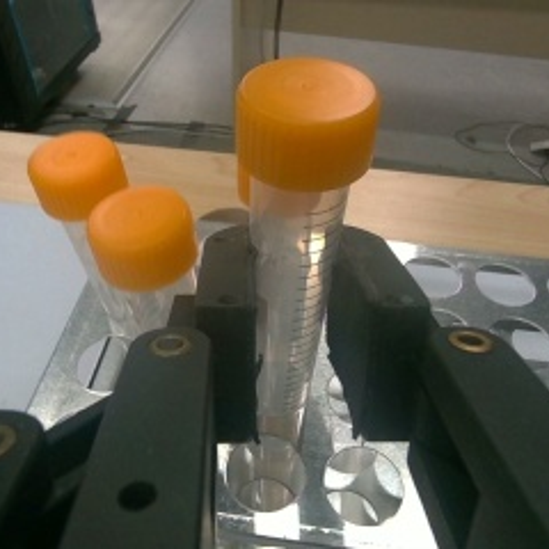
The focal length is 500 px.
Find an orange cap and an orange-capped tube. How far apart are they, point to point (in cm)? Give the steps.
Orange cap: at (307, 101), depth ≈ 6.3 cm
Orange-capped tube: at (140, 223), depth ≈ 9.5 cm
Offset in the image plane ≈ 3.1 cm
Depth offset = 9.5 − 6.3 = 3.2 cm
Total distance = √(offset in the image plane² + depth offset²) = √(3.1² + 3.2²) = 4.5 cm
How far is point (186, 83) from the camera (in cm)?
180.4
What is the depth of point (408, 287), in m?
0.079
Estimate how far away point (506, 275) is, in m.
0.164
